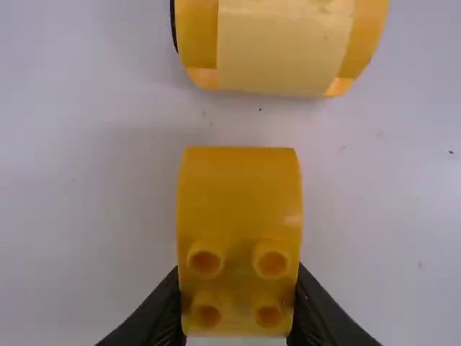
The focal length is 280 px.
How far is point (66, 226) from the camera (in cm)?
11.3
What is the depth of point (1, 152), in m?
0.107
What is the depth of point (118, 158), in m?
0.109
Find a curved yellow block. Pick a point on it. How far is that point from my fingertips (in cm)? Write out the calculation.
Where the fingertips would meet: at (238, 277), depth: about 9.5 cm
Curved yellow block: at (307, 48), depth: about 7.0 cm
Ahead = object depth - fingertip depth = 7.0 - 9.5 = -2.5 cm
Right of the fingertips: about 1.7 cm
Down from the fingertips: about -6.6 cm
Straight-line distance = sqrt(ahead^2 + right^2 + down^2) = sqrt((-2.5)^2 + 1.7^2 + (-6.6)^2) = 7.3 cm
